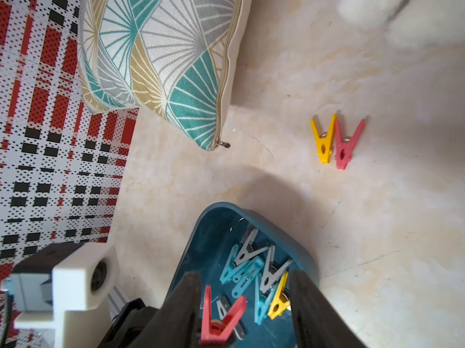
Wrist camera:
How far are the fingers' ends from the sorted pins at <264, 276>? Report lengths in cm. Roughly 17.6 cm.
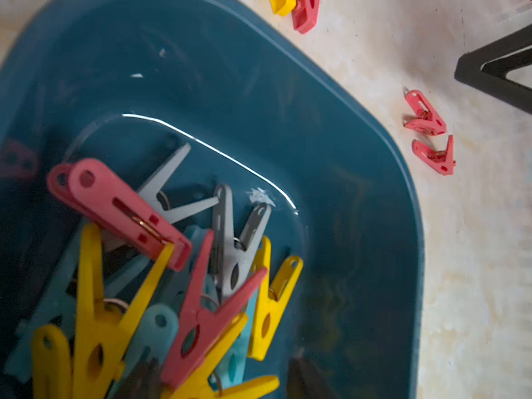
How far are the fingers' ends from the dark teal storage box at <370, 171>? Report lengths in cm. Roughly 10.4 cm.
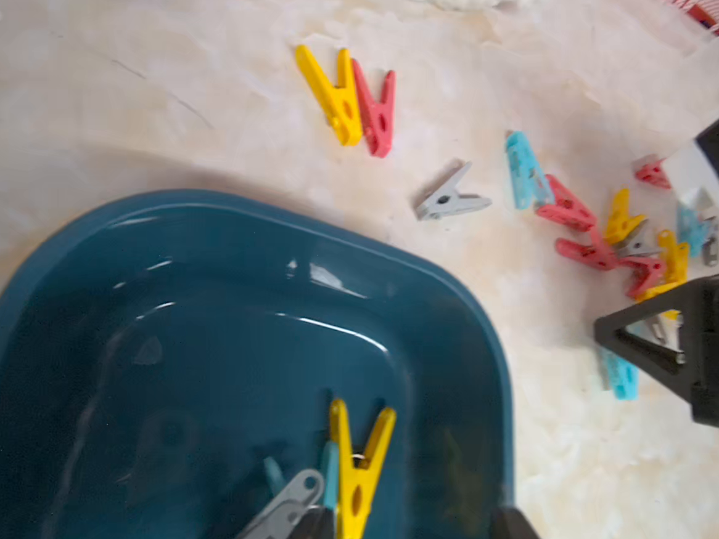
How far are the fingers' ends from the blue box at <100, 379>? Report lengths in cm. Roughly 13.0 cm.
